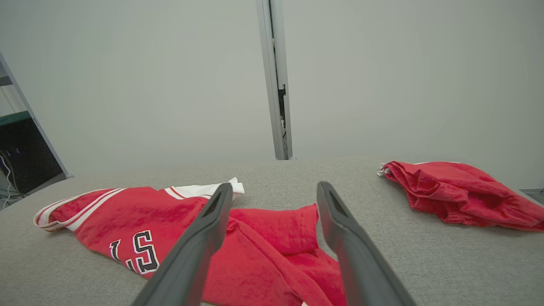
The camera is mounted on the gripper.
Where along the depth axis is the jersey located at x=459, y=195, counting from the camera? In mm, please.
I'd estimate 230 mm.
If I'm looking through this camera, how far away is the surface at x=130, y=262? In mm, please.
I'd say 231 mm.
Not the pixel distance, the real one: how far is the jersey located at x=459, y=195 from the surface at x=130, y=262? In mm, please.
About 374 mm.
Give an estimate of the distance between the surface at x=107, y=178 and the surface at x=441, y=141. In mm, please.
1003 mm
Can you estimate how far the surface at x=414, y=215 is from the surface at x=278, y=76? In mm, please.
approx 556 mm
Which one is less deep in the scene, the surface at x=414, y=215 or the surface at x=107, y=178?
The surface at x=414, y=215 is the nearer one.
